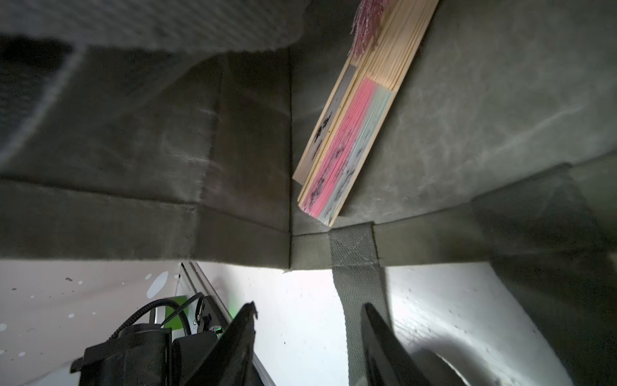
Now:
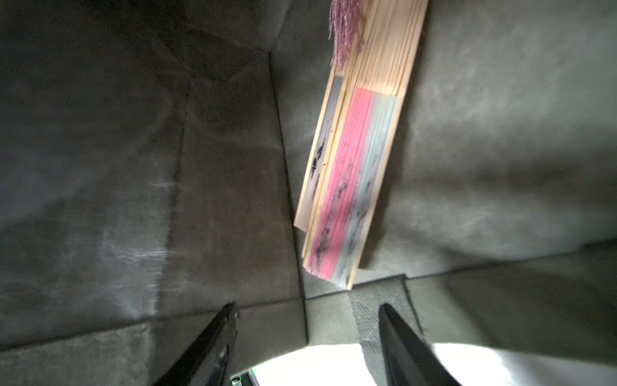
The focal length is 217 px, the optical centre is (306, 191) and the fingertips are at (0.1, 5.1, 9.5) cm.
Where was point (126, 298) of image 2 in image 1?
[179, 185]
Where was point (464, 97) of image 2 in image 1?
[435, 102]
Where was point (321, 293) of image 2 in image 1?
[306, 232]
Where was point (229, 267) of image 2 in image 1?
[246, 190]
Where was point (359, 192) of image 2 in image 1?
[352, 156]
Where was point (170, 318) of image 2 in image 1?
[209, 208]
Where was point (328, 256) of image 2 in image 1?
[319, 200]
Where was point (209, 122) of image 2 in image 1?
[236, 75]
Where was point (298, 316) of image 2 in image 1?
[286, 245]
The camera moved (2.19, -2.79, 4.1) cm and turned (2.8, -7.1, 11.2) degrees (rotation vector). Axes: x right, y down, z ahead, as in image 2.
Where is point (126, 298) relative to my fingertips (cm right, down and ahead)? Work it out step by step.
In image 1: (179, 185)
Lens distortion: small
Without the rotation = (179, 185) rotated by (-2.8, 7.1, -11.2) degrees = (215, 216)
Disparity in x = 215 - 126 = 89 px
Pixels from centre = 215 - 306 = -91 px
Depth = (focal length × move right - pixels from centre × move ahead) / disparity = (217 × 2.19 - (-91) × 4.1) / 89 = (475.23 - (-373.1)) / 89 = 848.33 / 89 = 9.5 cm
Right of the camera ≈ -7.9 cm
Down from the camera ≈ 4.4 cm
Offset = (right, down, depth) - fingertips = (-7.9, 4.4, 9.5) - (0.1, 5.1, 9.5) = (-8.0, -0.7, 0.0) cm
If I closed now, would that point be between the fingertips? no
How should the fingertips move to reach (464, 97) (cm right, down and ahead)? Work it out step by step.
In image 1: (435, 102)
Lens distortion: small, but non-square pixels can throw off triangulation
Estimated depth ≈ 10.0 cm
Right of the camera ≈ 7.3 cm
Down from the camera ≈ -4.0 cm
Offset = (right, down, depth) - fingertips = (7.3, -4.0, 10.0) - (0.1, 5.1, 9.5) = (7.2, -9.1, 0.5) cm
If I closed now, would that point be between the fingertips? no
